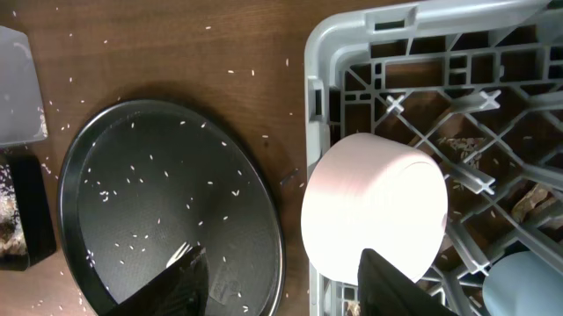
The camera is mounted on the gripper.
The distance between the lens and pixel (238, 146) is 322 mm.
The distance between the lens and pixel (349, 103) is 270 mm.
The distance between the lens and pixel (131, 143) is 384 mm.
The distance between the lens and pixel (286, 14) is 298 mm.
The distance between the lens and pixel (65, 251) is 431 mm.
